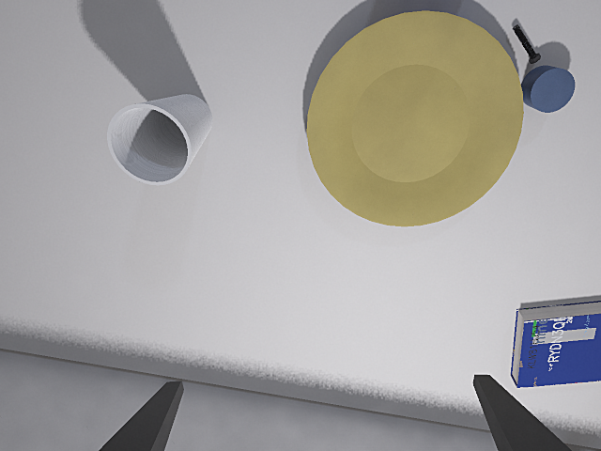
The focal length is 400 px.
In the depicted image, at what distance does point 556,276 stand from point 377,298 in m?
0.223

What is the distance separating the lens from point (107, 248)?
0.508 metres

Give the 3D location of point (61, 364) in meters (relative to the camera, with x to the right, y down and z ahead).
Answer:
(-0.346, 0.202, 0.610)

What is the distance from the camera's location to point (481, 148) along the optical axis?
1.338ft

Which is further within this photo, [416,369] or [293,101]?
[416,369]

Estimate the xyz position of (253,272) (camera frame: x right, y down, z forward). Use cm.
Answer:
(-5.9, 6.0, 51.1)

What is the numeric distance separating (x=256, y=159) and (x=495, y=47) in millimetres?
255

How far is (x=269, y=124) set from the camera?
1.390ft

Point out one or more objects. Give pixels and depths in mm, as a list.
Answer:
- cup (159,137): 401 mm
- plate (415,118): 405 mm
- cylinder (547,88): 364 mm
- bolt (526,45): 365 mm
- book (588,341): 497 mm

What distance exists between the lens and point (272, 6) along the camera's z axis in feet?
1.224

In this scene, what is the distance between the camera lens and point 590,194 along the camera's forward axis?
0.433 meters

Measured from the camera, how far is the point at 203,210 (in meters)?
0.476

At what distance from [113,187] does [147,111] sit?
136 mm

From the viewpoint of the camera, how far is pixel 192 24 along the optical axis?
0.386 meters

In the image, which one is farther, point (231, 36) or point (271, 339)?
point (271, 339)

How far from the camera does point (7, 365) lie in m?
0.592

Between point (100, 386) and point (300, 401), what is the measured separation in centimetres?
28.8
